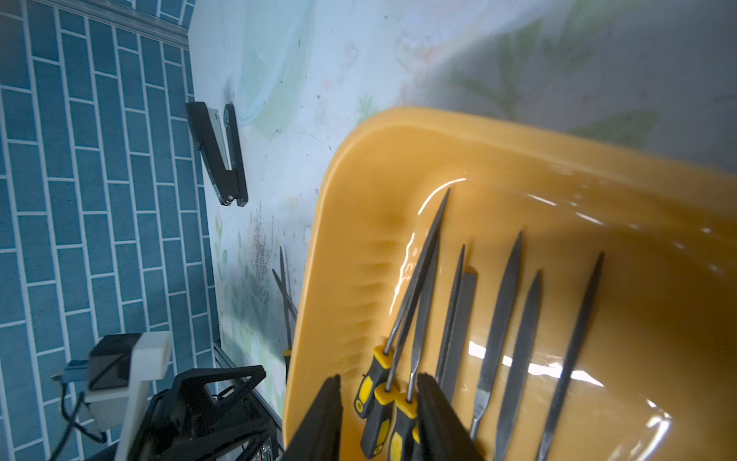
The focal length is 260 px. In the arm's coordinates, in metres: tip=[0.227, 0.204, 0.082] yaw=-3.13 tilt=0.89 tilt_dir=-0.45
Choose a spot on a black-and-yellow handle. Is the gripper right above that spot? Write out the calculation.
Black-and-yellow handle: at (377, 375)
Where the gripper would land: (469, 327)
Error right in the image ~ -0.060 m
Error up in the image ~ -0.048 m
Image right, in the arm's axes = (cos(yaw), sin(yaw)) = (cos(-3.13), sin(-3.13)) = (-1.000, -0.012)
Image up, in the arm's axes = (-sin(yaw), cos(yaw)) = (0.012, -1.000)
Move = error right * image right + error up * image up = -0.060 * (-1.000, -0.012) + (-0.048) * (0.012, -1.000) = (0.059, 0.049) m
Target = tip + move = (0.227, 0.204) + (0.059, 0.049) = (0.286, 0.253) m
Length of the move = sqrt(0.059**2 + 0.049**2) = 0.077 m
Lined up (within 0.02 m)? 0.077 >= 0.02, so no
